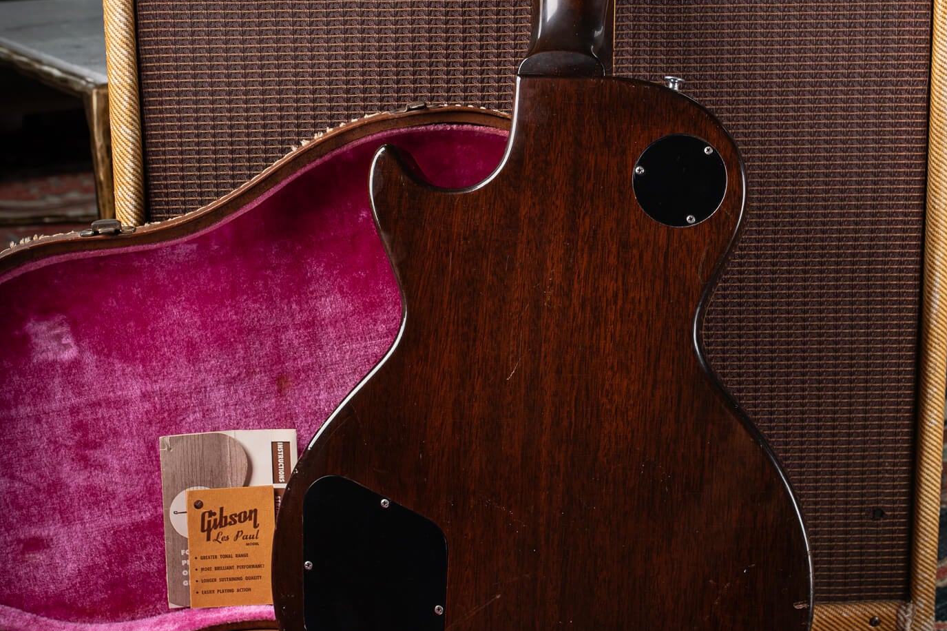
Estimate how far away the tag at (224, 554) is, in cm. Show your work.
Opposite edges: (230, 487), (230, 605)
Physical span: about 8.4 cm
Span in pixels = 605 - 487 = 118 px
Focal length: about 1280 px
Distance = focal length * physical span / span in pixels = 1280 * 8.4 / 118 = 91.1 cm
